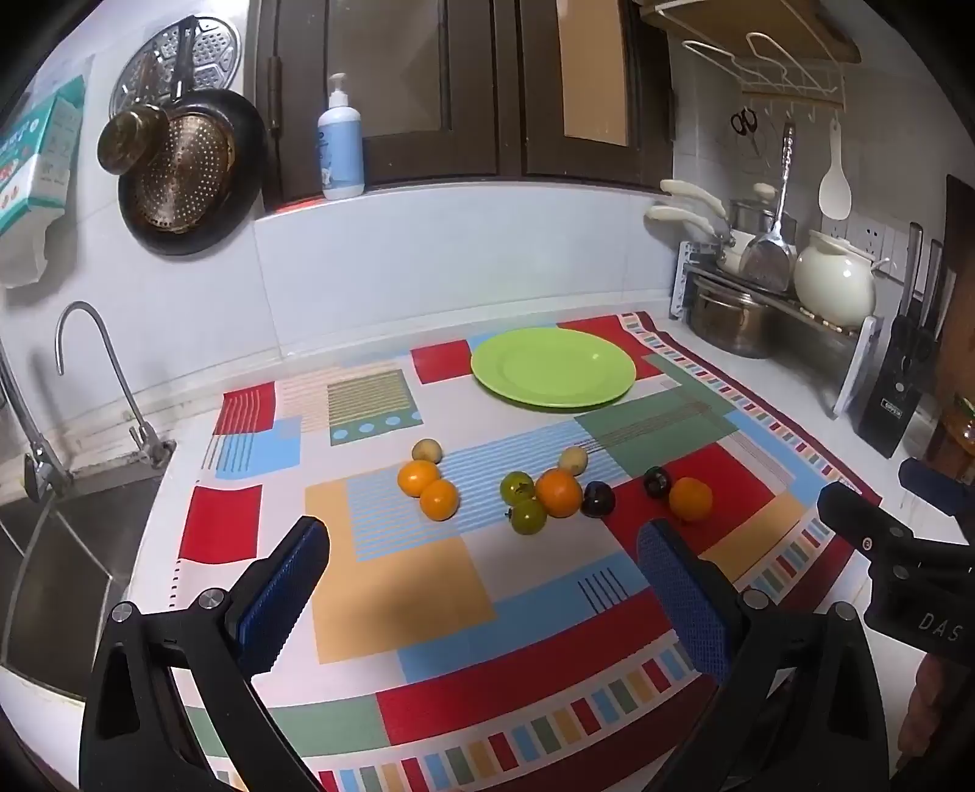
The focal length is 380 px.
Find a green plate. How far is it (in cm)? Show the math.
Pixel: (543, 367)
Edges: (471, 367), (635, 367)
Span in the image = 635 - 471 = 164 px
Physical span: about 21.4 cm
Distance from the camera = focal length * physical span / span in the image = 380 * 21.4 / 164 = 49.6 cm
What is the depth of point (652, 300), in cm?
64.4
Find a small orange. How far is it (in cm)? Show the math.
Pixel: (556, 488)
Edges: (544, 472), (574, 513)
Span in the image = sqrt((574 - 544)^2 + (513 - 472)^2) = 51 px
Physical span: about 4.0 cm
Distance from the camera = focal length * physical span / span in the image = 380 * 4.0 / 51 = 29.8 cm
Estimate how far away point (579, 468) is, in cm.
32.3
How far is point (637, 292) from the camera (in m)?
0.637
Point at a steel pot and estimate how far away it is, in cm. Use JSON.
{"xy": [729, 320], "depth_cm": 52.1}
